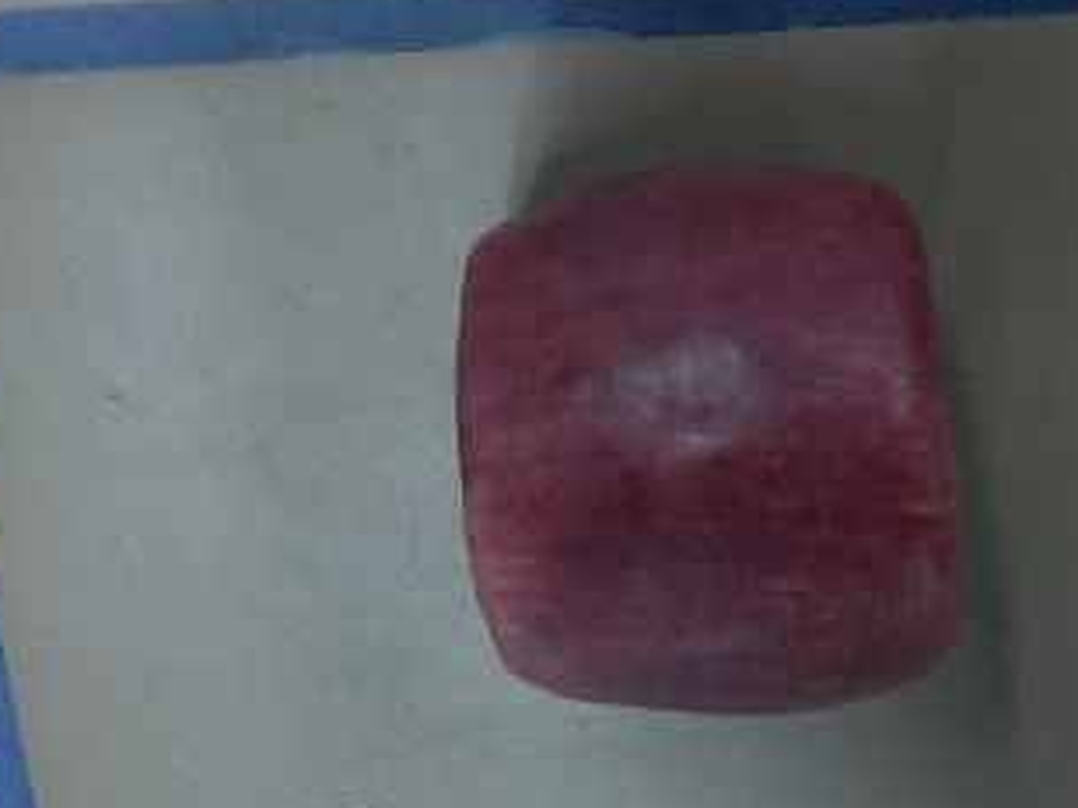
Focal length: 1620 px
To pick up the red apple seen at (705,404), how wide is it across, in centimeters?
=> 6.1 centimeters.
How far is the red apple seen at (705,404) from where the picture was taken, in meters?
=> 0.198 meters.
